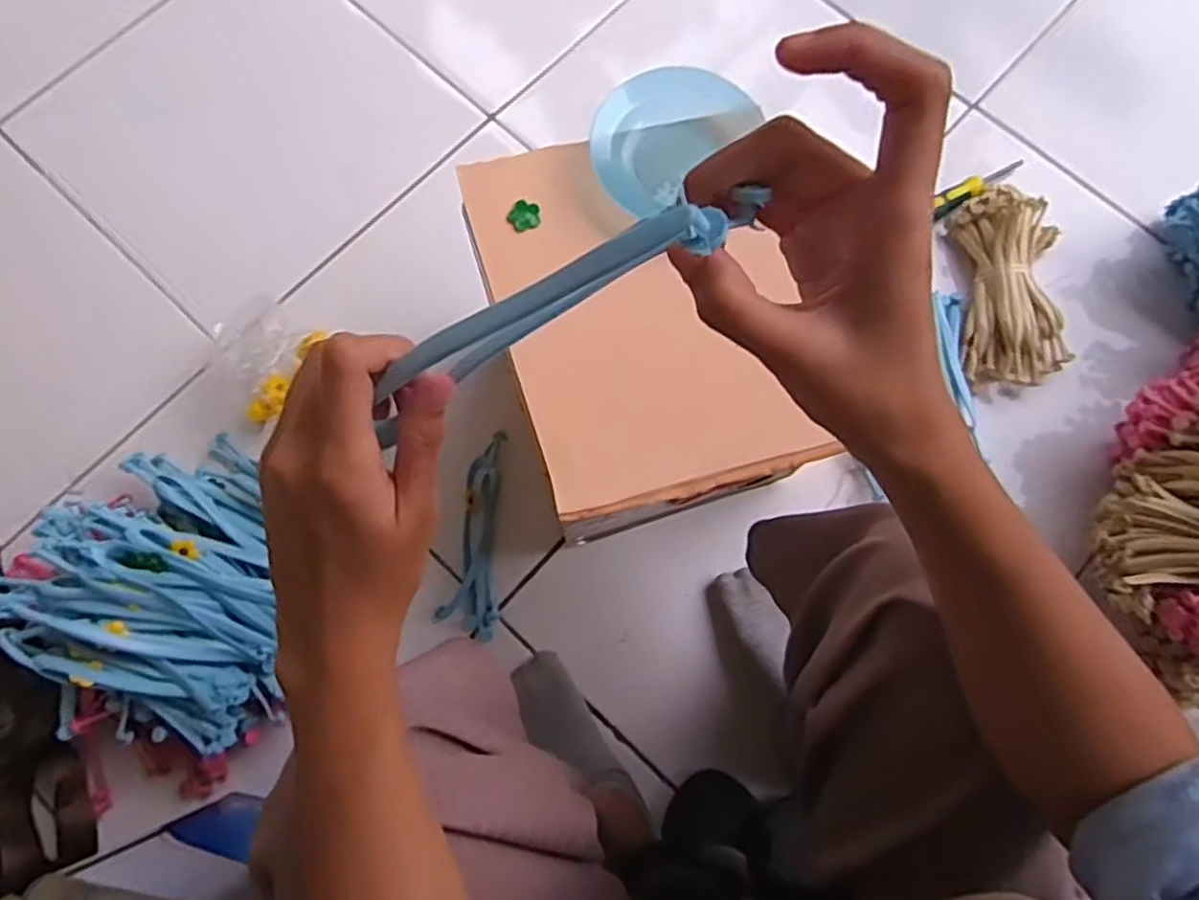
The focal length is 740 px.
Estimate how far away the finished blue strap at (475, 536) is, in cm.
72.9
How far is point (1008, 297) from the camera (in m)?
0.763
